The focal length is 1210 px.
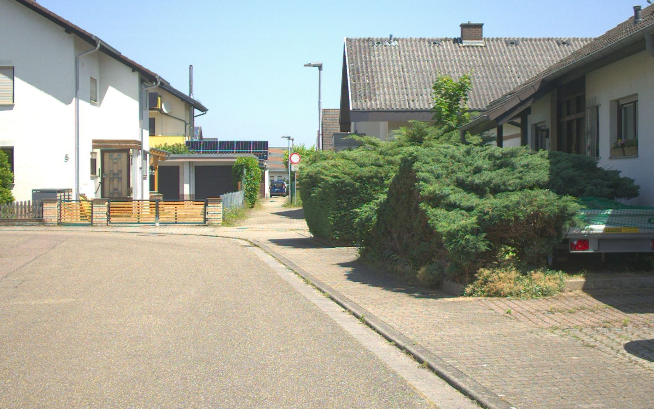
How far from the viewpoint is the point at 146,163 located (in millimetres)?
46910

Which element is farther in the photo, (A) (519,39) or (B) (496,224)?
(A) (519,39)

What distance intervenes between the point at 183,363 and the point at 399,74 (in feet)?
121

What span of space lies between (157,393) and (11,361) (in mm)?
2070

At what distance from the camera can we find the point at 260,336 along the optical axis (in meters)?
11.9

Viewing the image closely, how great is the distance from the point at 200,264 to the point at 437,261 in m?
5.91

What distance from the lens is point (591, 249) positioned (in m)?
15.7

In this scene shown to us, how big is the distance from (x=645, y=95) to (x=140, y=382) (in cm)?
1279

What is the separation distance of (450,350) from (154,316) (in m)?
4.10

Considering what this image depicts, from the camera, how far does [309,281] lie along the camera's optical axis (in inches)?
731

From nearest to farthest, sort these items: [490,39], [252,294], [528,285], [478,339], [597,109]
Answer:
[478,339] < [528,285] < [252,294] < [597,109] < [490,39]

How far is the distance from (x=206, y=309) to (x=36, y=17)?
99.3 ft

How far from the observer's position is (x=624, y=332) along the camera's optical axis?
11730mm

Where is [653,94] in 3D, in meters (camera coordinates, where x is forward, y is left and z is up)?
(19.02, -5.13, 1.71)

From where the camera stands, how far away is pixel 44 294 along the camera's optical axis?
53.2 ft

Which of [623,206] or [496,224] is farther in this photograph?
[623,206]

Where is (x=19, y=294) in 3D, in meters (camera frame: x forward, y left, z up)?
(16.33, 4.14, -1.20)

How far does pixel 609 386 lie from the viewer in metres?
8.87

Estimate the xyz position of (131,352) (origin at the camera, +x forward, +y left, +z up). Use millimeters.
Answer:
(10810, 1745, -1307)

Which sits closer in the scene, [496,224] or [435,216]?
[496,224]

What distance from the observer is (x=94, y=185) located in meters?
43.7

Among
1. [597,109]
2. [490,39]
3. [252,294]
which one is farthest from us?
[490,39]

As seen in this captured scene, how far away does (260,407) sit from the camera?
26.9 ft
